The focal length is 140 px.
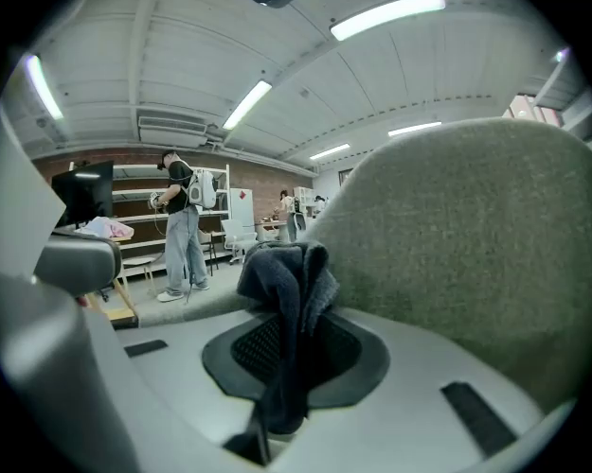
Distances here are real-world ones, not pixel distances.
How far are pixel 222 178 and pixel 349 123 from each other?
10.675 ft

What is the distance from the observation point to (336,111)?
2283 millimetres

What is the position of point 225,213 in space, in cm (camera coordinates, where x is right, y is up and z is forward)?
(-147.1, 48.3, 280.6)

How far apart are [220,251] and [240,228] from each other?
0.662m

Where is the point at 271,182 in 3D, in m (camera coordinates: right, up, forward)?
(-0.795, 1.750, 4.378)

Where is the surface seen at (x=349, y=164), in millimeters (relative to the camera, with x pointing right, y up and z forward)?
(1916, 2580, 4560)

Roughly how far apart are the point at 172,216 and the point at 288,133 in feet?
10.631

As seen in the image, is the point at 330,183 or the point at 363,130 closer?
the point at 363,130

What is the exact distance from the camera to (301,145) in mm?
3714

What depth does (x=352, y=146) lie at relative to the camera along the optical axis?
3778 millimetres

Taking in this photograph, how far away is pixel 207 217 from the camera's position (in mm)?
2952

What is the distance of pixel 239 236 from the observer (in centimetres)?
274.8

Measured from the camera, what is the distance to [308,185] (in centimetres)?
562.3

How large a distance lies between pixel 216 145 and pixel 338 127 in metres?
2.925

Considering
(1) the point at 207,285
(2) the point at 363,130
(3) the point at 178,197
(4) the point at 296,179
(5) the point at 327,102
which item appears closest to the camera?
(3) the point at 178,197

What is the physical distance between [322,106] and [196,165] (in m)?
3.072

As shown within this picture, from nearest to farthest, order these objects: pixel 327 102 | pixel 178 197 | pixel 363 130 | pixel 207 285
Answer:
pixel 178 197, pixel 207 285, pixel 327 102, pixel 363 130

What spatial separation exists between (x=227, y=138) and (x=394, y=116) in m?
3.645

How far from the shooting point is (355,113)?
7.632 ft

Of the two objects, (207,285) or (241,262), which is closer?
(207,285)

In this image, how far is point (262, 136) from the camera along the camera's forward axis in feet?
10.272

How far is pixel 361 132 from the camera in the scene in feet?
9.973

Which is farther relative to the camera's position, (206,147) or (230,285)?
(206,147)
